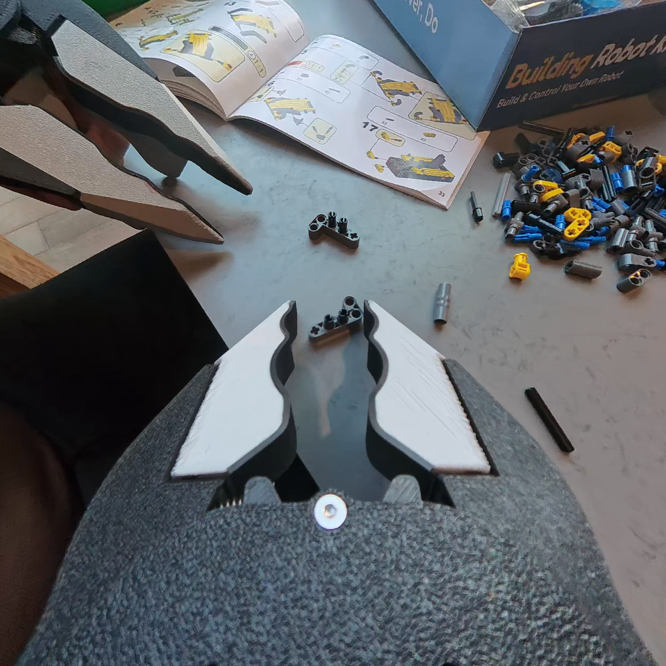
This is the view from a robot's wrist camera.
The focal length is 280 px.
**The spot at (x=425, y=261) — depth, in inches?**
6.8 inches

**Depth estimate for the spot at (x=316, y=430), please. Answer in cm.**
13.5 centimeters

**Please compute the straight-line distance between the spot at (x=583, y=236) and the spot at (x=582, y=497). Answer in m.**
0.151 meters

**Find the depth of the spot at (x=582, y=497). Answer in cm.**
12.5 centimeters

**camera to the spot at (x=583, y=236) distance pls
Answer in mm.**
176 millimeters

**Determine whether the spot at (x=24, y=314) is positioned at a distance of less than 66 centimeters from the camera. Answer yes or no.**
yes

